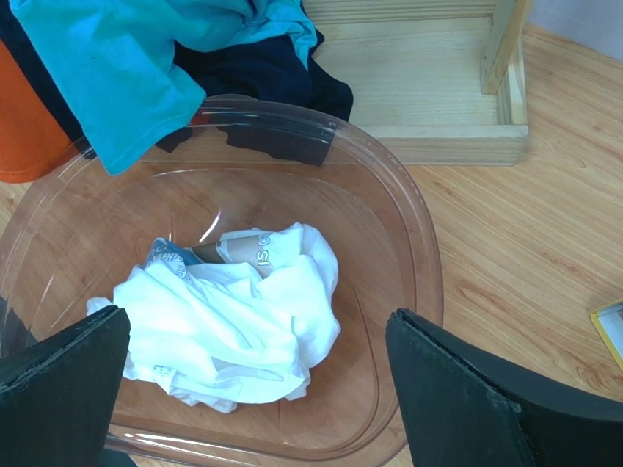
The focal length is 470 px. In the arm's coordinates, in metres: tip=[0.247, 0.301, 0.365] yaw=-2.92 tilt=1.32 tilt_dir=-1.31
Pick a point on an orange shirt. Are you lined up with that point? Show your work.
Orange shirt: pixel (18, 145)
Where the gripper would land, going straight down: (319, 427)
Error right in the picture ≈ -0.266 m
Error up in the picture ≈ 0.249 m
Picture right, in the arm's axes = (cos(yaw), sin(yaw)) = (cos(-2.92), sin(-2.92)) = (-0.976, -0.220)
Picture up, in the arm's axes = (-sin(yaw), cos(yaw)) = (0.220, -0.976)
Move = error right × picture right + error up × picture up = -0.266 × (-0.976, -0.220) + 0.249 × (0.220, -0.976) = (0.314, -0.185) m
New position = tip + move = (0.247, 0.301) + (0.314, -0.185) = (0.561, 0.116) m
Distance to move = √(0.314² + (-0.185)²) = 0.364 m
Lined up (within 0.02 m)? 0.364 ≥ 0.02, so no
